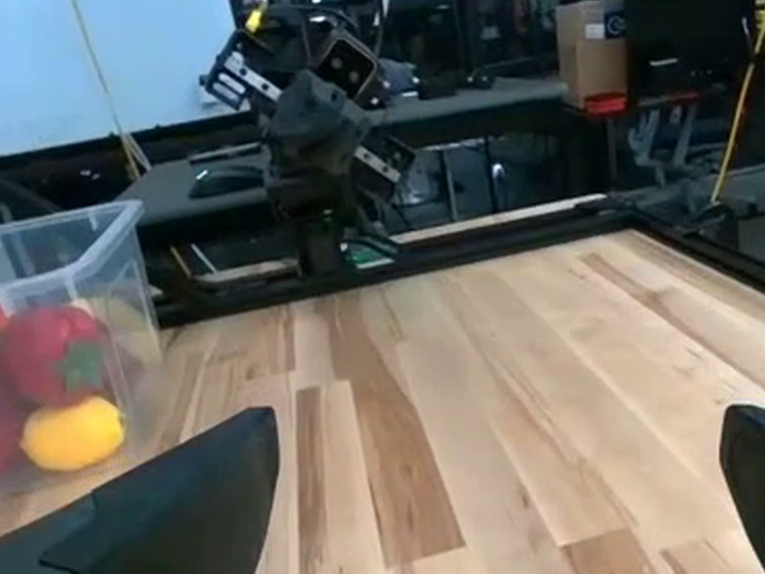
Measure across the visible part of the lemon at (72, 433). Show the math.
True size ≈ 4.3 cm
Edges: (66, 407), (80, 466)
Size in the image = √((80 - 66)² + (466 - 407)²) = 61 px
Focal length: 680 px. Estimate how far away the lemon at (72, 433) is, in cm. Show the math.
Depth = focal length × true size / size in the image = 680 × 4.3 / 61 = 47.9 cm
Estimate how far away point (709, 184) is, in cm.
353.8
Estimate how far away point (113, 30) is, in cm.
289.2
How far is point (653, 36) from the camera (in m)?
2.326
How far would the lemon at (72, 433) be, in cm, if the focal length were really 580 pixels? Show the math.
Depth = focal length × true size / size in the image = 580 × 4.3 / 61 = 40.9 cm
